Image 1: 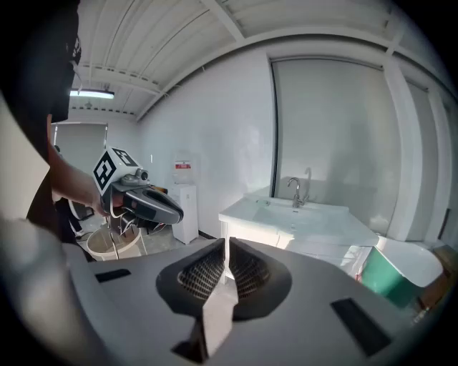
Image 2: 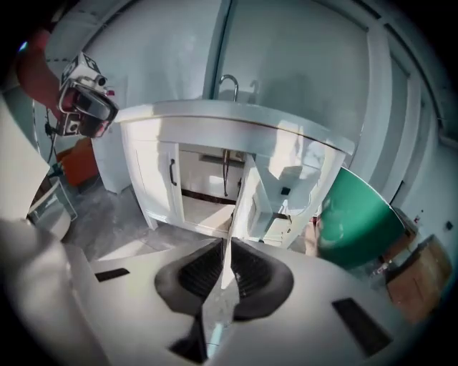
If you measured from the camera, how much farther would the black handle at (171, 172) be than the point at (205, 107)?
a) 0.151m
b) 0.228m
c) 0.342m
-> a)
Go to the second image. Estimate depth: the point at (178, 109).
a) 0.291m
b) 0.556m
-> a)
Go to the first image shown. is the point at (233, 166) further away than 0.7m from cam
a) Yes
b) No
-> a)
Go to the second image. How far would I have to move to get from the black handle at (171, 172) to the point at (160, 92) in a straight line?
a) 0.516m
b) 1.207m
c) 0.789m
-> c)
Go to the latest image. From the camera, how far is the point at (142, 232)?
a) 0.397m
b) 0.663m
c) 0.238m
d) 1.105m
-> b)
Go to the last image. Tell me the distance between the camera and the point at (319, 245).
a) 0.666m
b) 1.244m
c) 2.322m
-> a)
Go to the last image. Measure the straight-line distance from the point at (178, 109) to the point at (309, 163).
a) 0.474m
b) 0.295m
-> a)
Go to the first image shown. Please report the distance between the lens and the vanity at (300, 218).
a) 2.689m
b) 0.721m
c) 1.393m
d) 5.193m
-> b)
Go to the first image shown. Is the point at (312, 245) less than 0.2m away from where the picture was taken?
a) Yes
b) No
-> b)
